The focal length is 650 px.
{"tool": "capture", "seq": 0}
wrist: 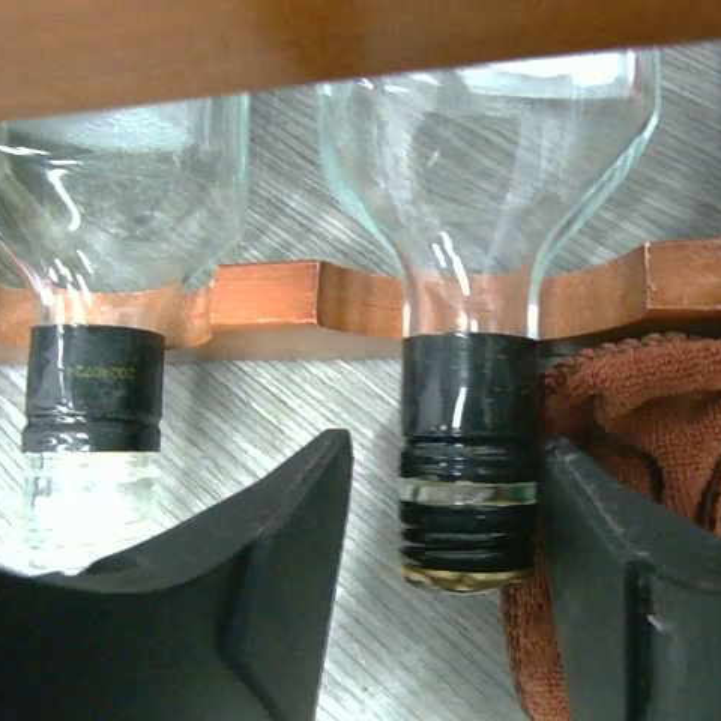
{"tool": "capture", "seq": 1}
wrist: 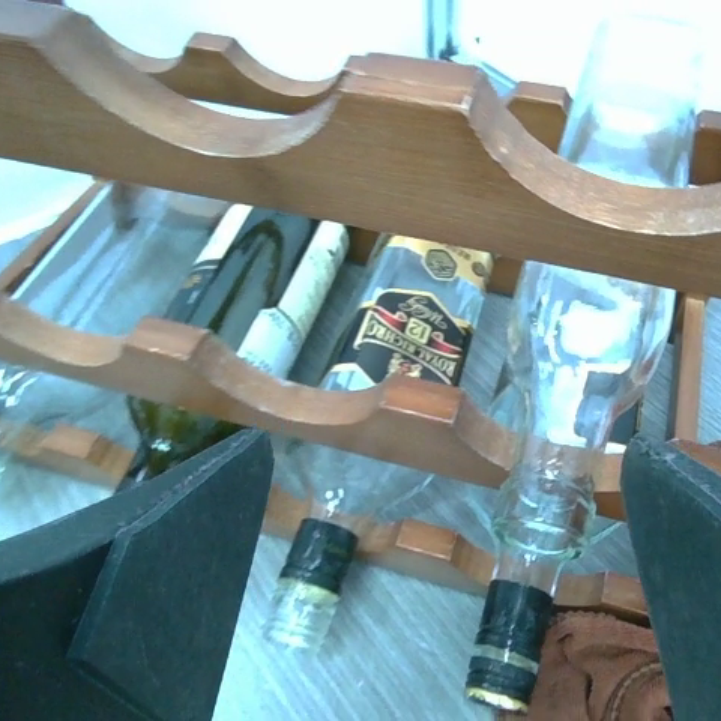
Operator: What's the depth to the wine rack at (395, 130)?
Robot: 13.1 centimetres
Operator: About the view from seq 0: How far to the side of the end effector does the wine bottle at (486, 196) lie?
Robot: 0.9 centimetres right
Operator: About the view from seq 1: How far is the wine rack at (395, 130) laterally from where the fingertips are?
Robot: 0.8 centimetres left
